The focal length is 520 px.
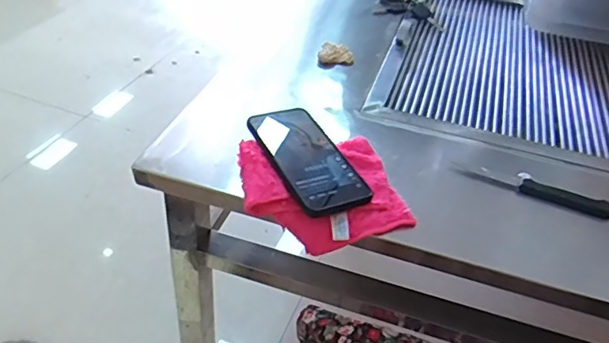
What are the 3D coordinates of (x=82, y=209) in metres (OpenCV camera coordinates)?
(-0.543, 0.094, 1.277)

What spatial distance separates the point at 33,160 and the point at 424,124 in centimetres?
115.1

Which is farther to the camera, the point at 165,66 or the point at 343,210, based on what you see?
the point at 165,66

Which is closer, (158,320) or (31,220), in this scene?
(158,320)

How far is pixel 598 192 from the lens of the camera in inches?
21.82

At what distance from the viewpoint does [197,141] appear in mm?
1544

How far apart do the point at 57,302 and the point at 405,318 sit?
785mm

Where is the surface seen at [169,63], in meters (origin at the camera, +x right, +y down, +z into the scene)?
(-0.472, -0.378, 1.827)

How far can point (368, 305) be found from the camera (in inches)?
23.56

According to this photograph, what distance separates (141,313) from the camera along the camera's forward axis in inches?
41.34

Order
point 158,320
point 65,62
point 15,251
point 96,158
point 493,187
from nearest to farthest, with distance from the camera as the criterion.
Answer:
point 493,187, point 158,320, point 15,251, point 96,158, point 65,62

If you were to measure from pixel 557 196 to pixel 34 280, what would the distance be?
1.035 meters

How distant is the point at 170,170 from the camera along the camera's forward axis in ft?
4.946

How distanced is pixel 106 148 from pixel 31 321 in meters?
0.547

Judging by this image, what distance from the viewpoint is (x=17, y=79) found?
1.597m

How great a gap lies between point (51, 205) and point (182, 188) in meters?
0.912

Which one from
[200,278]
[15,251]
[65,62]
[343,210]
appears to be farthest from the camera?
[65,62]

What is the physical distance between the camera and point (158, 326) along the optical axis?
101.6 cm

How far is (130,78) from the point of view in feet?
5.650

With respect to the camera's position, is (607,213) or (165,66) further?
(165,66)

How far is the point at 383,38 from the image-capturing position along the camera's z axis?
2.715 feet

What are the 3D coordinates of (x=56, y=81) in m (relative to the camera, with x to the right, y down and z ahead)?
(-0.771, -0.279, 1.623)

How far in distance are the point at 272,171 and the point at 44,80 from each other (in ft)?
4.515
